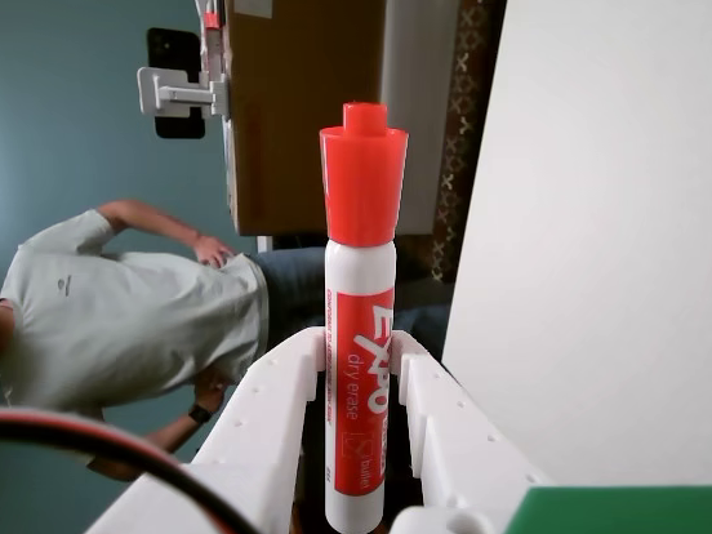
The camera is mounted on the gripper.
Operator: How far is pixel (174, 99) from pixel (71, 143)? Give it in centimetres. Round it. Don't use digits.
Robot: Two hundred sixty-three centimetres.
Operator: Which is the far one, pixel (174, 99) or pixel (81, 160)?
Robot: Pixel (81, 160).
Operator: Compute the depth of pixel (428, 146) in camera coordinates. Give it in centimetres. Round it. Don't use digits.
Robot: Ninety-eight centimetres.
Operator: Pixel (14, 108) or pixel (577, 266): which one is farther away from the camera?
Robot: Pixel (14, 108).
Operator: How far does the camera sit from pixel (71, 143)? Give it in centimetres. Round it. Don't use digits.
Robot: Three hundred five centimetres.
